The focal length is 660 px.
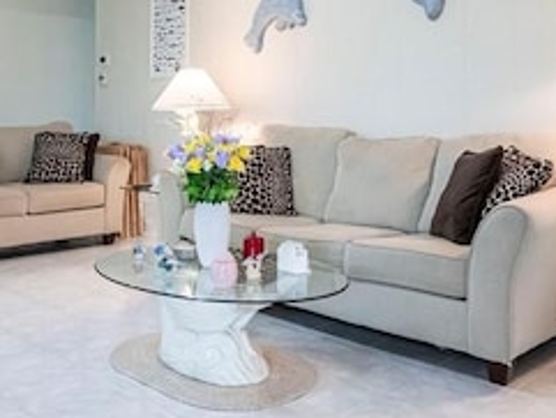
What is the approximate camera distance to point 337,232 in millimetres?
3138

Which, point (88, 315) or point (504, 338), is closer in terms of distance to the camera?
point (504, 338)

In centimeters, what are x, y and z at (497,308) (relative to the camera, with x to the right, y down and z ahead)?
(78, 34, 243)

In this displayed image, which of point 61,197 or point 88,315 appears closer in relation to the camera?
point 88,315

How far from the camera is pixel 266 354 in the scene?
2.84 metres

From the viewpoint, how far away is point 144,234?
17.6ft

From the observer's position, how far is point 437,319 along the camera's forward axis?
8.62ft

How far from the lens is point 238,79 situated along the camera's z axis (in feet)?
15.3

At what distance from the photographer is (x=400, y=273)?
2.71 metres

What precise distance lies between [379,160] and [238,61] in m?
1.65

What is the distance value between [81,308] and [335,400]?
1.62 metres

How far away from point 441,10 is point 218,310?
2.05 metres

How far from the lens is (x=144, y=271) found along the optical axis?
8.45ft

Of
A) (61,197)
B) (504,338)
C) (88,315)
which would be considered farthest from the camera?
(61,197)

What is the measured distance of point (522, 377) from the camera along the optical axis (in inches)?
103

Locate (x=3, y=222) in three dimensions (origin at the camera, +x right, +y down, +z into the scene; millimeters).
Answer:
(-1815, 70, 4428)

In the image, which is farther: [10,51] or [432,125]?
[10,51]

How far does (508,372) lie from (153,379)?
1297 millimetres

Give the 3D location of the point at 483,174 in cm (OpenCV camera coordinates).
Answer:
(88, -16, 284)

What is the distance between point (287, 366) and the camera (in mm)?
2703

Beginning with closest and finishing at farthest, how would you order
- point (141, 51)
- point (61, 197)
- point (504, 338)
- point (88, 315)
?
point (504, 338) → point (88, 315) → point (61, 197) → point (141, 51)

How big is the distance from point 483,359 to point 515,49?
1542mm

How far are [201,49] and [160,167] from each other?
1.03 meters
